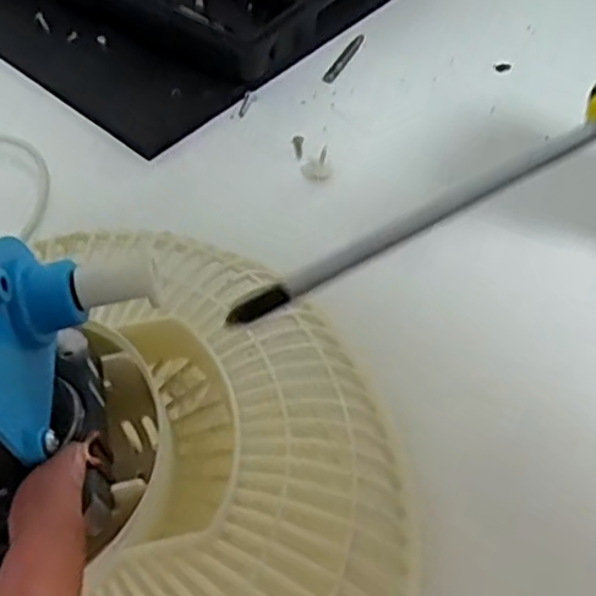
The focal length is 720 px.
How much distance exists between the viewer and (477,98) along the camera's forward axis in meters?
0.403

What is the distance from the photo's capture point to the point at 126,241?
26.8 cm

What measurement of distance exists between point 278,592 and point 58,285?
9.9 centimetres

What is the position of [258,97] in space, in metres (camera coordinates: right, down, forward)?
(-0.022, -0.112, 0.395)

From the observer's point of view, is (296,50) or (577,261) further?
(296,50)

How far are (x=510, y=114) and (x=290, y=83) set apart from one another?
12.4 cm

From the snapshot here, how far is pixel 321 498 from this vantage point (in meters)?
0.210

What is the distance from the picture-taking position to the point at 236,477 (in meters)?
0.209

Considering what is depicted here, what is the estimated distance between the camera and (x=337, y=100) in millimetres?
397

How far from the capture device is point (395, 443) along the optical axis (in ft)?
0.837

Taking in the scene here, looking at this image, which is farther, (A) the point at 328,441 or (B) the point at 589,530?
(B) the point at 589,530

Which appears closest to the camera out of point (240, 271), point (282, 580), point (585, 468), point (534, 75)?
point (282, 580)

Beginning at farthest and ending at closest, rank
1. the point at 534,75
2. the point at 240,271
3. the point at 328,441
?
the point at 534,75 → the point at 240,271 → the point at 328,441

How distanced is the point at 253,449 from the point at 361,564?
0.145ft

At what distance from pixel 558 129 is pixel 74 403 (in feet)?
0.963

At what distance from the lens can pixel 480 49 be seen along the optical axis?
423 millimetres

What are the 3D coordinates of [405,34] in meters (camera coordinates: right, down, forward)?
(0.067, -0.164, 0.437)

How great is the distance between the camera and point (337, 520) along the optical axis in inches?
8.20

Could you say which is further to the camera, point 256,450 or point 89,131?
point 89,131

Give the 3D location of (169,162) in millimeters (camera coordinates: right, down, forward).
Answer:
(-66, -70, 368)

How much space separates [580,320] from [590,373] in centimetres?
2.3

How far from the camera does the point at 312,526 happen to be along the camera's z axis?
20.5cm
